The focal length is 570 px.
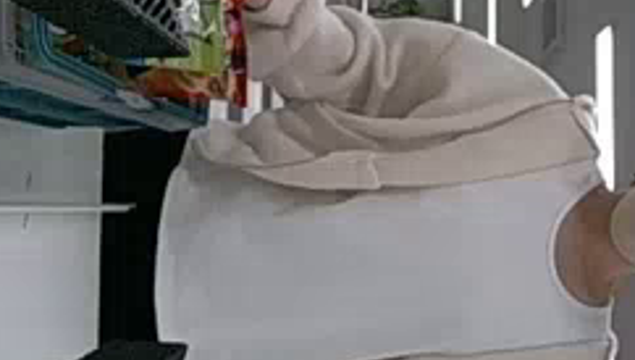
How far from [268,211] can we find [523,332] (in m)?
0.364

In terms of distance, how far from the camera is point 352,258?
708 millimetres

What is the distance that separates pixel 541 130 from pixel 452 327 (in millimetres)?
281

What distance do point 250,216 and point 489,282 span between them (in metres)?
0.313

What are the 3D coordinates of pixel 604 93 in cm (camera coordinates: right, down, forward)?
(213.4, -64.8, 401.4)

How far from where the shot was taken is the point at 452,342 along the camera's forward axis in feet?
2.329

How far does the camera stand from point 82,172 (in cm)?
69.3

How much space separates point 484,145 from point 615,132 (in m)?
3.726

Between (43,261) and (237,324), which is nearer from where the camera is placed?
(43,261)

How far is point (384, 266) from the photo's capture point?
2.314 ft

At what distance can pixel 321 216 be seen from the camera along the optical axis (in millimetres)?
713

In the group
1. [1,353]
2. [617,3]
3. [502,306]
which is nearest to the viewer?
[1,353]

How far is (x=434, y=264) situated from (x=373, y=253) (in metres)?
0.077

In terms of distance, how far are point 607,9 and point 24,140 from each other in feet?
14.716

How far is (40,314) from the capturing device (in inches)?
23.68

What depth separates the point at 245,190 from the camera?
73.8 cm

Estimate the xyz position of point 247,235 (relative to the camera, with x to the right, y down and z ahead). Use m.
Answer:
(-0.083, 0.069, 0.721)

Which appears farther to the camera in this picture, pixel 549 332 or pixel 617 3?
pixel 617 3

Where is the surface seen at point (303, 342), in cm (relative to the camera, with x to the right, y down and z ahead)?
(-1.6, 20.7, 72.3)

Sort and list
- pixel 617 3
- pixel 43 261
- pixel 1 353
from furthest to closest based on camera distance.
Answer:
pixel 617 3, pixel 43 261, pixel 1 353

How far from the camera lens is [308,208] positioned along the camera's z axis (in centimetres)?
71.7

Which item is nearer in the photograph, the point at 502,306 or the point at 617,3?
the point at 502,306

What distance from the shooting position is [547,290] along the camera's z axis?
2.333 feet
